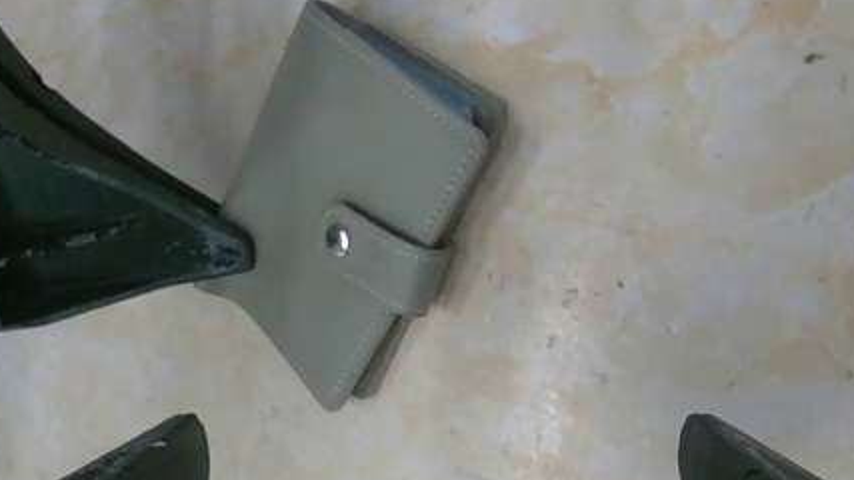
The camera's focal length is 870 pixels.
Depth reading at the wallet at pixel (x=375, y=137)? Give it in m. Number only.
0.252
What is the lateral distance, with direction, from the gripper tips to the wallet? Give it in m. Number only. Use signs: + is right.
-0.022
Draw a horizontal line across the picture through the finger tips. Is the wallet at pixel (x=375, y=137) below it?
no
